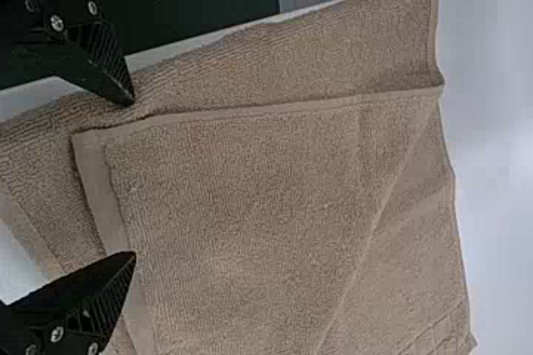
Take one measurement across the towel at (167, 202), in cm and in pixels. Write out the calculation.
Physical size: about 37.2 cm
Endpoints: (5, 220), (452, 171)
Apparent size = sqrt((452 - 5)^2 + (220 - 171)^2) = 450 px
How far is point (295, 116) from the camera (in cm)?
24.5
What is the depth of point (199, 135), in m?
0.214
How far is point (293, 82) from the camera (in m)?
0.241
